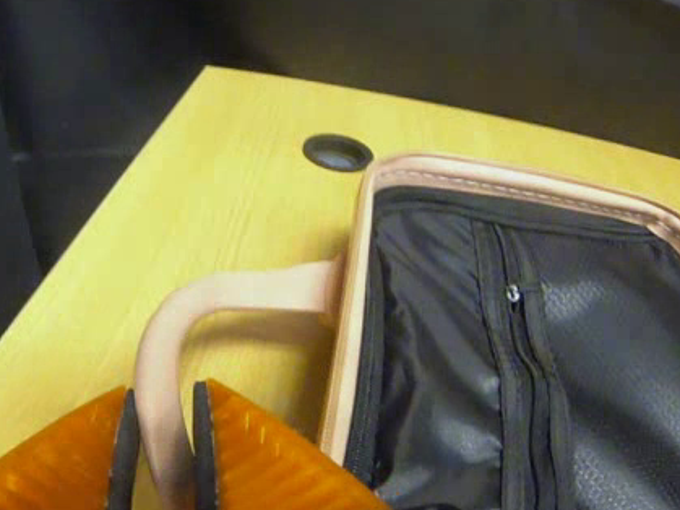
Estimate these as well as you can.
the point at (327, 65) camera depth	425 mm
depth reading for the point at (146, 17)	382 mm
extra camera distance the point at (617, 103) compared to the point at (133, 285)	202 mm
